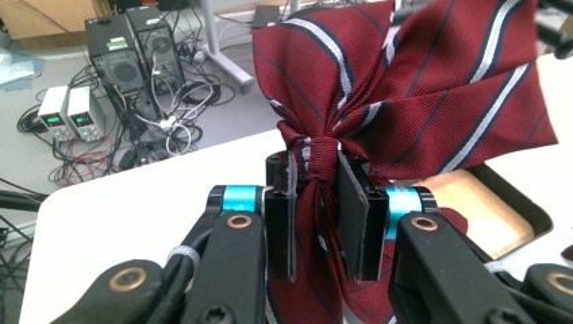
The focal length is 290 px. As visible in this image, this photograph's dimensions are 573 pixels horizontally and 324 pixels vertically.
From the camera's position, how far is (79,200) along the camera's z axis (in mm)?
312

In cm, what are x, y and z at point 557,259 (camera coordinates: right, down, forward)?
(23.8, 8.6, 25.6)

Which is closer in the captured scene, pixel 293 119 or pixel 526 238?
pixel 293 119

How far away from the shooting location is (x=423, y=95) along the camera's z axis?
85 mm

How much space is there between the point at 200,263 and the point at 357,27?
0.262ft

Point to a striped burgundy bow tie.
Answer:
[407, 88]

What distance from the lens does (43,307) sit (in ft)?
0.775

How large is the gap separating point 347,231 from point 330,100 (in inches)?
1.59

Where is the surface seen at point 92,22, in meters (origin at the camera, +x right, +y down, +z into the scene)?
(-0.858, -0.619, 1.285)

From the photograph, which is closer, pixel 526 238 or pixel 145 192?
pixel 526 238

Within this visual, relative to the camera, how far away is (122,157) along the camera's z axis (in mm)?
1199

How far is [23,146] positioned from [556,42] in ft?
5.559

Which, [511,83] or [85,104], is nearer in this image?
[511,83]

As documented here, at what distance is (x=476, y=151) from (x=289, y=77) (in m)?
0.062

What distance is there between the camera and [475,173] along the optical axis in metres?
0.305

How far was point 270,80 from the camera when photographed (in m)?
0.099

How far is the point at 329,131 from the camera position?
9.4 cm

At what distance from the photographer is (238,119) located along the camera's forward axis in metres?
1.400
